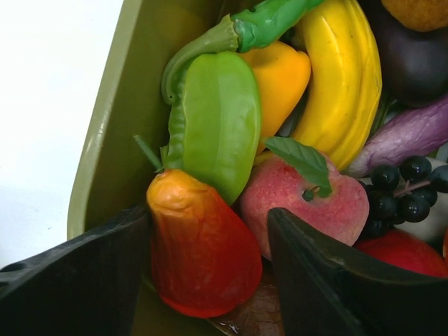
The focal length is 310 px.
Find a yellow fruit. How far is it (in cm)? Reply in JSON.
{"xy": [341, 80], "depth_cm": 18.7}
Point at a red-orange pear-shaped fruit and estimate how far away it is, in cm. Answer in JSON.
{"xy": [198, 244], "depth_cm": 13.9}
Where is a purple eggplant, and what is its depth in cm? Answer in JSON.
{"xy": [435, 118], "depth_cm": 20.7}
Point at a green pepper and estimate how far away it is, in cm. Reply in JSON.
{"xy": [216, 122], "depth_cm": 15.7}
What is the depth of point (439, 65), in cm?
18.8
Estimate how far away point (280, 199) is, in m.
0.159
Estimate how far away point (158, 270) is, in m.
0.146
